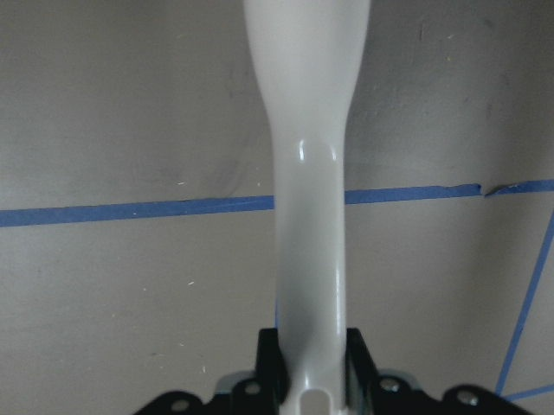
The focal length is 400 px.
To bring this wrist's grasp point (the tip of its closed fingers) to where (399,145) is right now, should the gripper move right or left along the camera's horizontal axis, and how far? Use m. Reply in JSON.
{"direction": "right", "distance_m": 0.070}

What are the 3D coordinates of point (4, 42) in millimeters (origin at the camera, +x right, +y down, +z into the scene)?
(-131, -80, 192)

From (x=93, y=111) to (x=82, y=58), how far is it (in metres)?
0.03

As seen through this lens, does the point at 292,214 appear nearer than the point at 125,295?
Yes

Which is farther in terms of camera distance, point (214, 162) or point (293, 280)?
point (214, 162)

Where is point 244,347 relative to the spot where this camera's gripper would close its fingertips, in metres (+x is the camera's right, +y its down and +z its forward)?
(-0.037, 0.046, 0.140)

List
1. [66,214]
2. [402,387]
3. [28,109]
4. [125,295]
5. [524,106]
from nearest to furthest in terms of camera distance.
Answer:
[402,387], [28,109], [66,214], [125,295], [524,106]

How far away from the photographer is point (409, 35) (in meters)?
0.24

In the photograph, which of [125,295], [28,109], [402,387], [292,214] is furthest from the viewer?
[125,295]

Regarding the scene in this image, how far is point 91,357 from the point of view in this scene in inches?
10.57

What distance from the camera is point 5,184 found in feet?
0.71

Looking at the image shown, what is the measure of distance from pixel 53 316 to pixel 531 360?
43.7cm

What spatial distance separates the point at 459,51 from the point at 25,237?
28.7 centimetres

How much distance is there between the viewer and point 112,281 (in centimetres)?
25.3

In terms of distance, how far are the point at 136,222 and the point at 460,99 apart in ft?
0.74

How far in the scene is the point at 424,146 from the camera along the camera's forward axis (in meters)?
0.28

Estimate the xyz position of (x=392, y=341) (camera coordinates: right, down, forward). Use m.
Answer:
(0.097, 0.113, 0.341)

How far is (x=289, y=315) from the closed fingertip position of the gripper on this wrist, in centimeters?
3.3

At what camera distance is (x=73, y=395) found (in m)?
0.28

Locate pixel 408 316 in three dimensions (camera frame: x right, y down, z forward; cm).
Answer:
(10.9, 9.0, 33.5)

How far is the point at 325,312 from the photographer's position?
13.5 cm

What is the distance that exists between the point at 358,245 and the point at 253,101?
0.428 ft

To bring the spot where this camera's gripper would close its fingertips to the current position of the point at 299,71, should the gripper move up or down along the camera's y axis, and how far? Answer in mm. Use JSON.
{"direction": "up", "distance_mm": 100}

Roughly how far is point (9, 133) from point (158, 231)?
94 mm

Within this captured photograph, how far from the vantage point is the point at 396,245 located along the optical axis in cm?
30.4

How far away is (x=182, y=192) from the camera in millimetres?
243

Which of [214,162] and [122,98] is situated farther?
[214,162]
